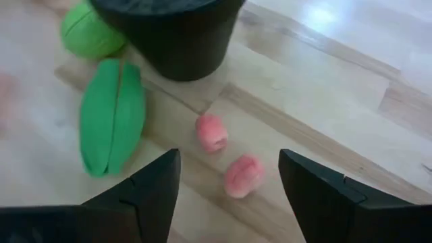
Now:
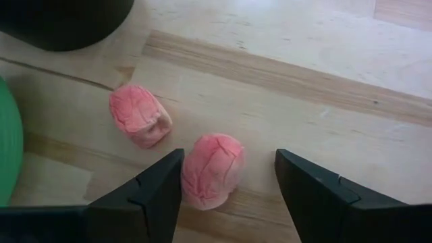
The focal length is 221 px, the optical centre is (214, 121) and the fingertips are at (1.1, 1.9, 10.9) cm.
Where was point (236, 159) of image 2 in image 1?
[261, 173]
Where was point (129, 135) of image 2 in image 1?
[202, 143]
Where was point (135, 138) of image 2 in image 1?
[205, 146]
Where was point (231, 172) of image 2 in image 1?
[257, 179]
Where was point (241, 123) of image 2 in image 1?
[269, 155]
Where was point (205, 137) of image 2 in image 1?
[245, 155]
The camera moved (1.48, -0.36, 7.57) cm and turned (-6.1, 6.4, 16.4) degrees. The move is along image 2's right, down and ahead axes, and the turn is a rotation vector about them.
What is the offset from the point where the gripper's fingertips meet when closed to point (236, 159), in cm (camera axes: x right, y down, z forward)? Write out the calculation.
Same point in image 1: (261, 173)
Lens distortion: small
With the camera's turn undone = (261, 173) rotated by (6.1, -6.4, -16.4) degrees = (244, 137)
Parallax in y = 137 − 159 = -22 px
Pixels from centre = 137 − 121 = 16 px
Depth = (focal length × move down − pixels from centre × move ahead) ÷ parallax = (221 × (-0.36) − 16 × 7.57) ÷ (-22) = (-79.56 − 121.12) ÷ (-22) = -200.68 ÷ (-22) = 9.1 cm
Right of the camera = (x − centre x) × depth ÷ focal length = (236 − 214) × 9.1 ÷ 221 = 0.9 cm
Down from the camera = (y − centre y) × depth ÷ focal length = (159 − 121) × 9.1 ÷ 221 = 1.6 cm
Offset = (right, down, depth) − fingertips = (0.9, 1.6, 9.1) − (1.1, 1.9, 10.9) = (-0.2, -0.3, -1.8) cm
Between the fingers? yes
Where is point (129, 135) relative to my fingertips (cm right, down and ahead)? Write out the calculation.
Same point in image 1: (202, 143)
Lens distortion: small
With the camera's turn undone = (202, 143) rotated by (6.1, -6.4, -16.4) degrees = (181, 126)
Parallax in x = 181 − 129 = 52 px
Pixels from centre = 181 − 214 = -33 px
Depth = (focal length × move right − pixels from centre × move ahead) ÷ parallax = (221 × 1.48 − (-33) × 7.57) ÷ 52 = (327.08 − (-249.81)) ÷ 52 = 576.89 ÷ 52 = 11.1 cm
Right of the camera = (x − centre x) × depth ÷ focal length = (129 − 214) × 11.1 ÷ 221 = -4.3 cm
Down from the camera = (y − centre y) × depth ÷ focal length = (135 − 121) × 11.1 ÷ 221 = 0.7 cm
Offset = (right, down, depth) − fingertips = (-4.3, 0.7, 11.1) − (1.1, 1.9, 10.9) = (-5.4, -1.2, 0.2) cm
Between the fingers? no
